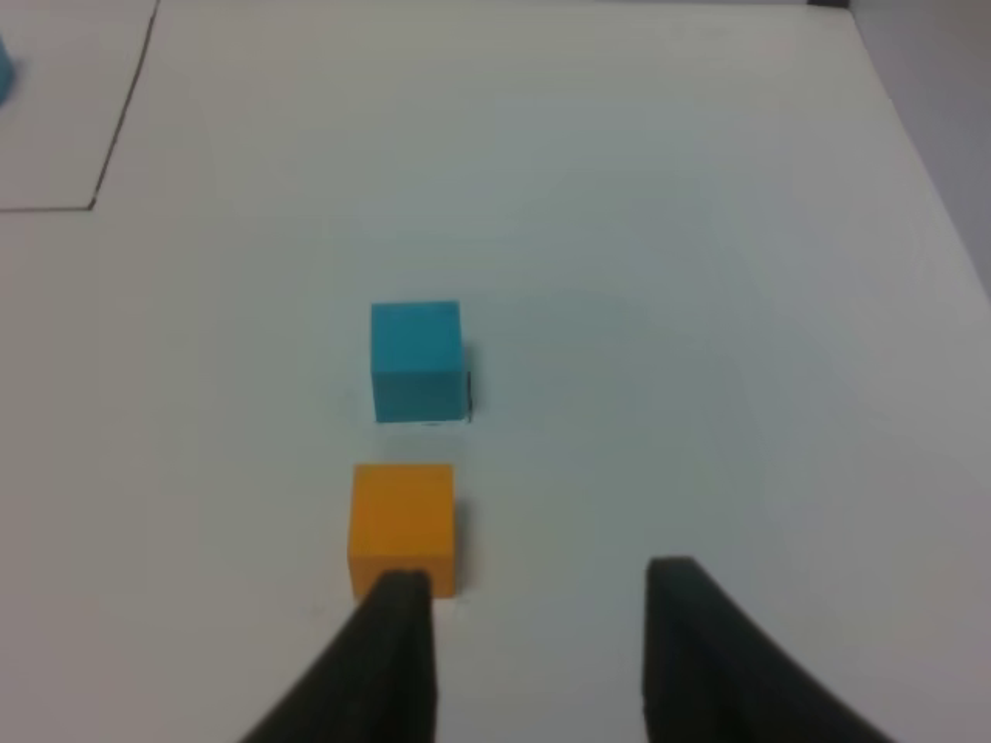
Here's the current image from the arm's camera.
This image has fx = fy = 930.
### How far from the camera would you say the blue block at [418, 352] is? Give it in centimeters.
40.5 cm.

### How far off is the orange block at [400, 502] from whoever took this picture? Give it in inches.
14.2 in.

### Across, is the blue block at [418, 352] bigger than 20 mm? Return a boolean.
True

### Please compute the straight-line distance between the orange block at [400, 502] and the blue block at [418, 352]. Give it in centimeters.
7.4 cm.

